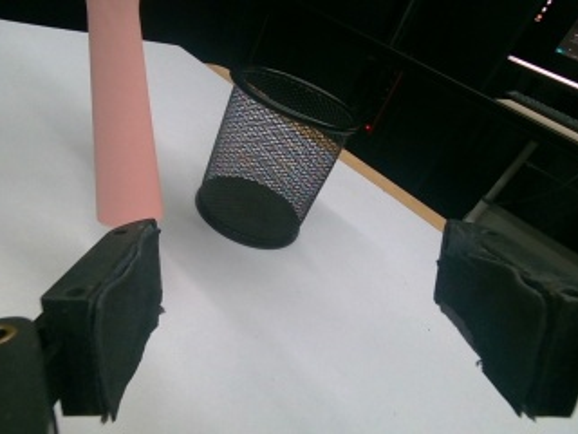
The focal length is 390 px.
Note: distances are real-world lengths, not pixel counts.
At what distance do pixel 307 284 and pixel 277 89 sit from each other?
13.8 centimetres

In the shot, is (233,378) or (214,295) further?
(214,295)

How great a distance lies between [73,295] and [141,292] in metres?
0.018

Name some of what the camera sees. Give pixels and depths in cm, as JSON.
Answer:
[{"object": "handle", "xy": [120, 116], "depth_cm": 16.2}]

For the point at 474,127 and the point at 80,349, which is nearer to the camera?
the point at 80,349

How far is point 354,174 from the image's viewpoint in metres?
0.461

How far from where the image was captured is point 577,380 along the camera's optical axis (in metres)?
0.068

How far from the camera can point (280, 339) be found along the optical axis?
216 millimetres

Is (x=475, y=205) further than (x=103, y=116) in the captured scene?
Yes

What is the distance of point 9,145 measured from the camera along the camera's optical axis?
0.253 meters

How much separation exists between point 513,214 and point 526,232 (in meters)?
0.082

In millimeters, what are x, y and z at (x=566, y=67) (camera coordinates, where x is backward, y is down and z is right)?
(-1349, -494, 915)

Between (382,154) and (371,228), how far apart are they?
165.7 centimetres

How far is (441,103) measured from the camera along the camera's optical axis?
5.661 feet

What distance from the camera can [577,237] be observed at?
1500 millimetres

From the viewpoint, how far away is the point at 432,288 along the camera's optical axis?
327 millimetres

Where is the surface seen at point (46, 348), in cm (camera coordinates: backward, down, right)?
(-6.0, 2.1, -3.9)

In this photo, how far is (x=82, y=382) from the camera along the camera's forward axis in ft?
0.205
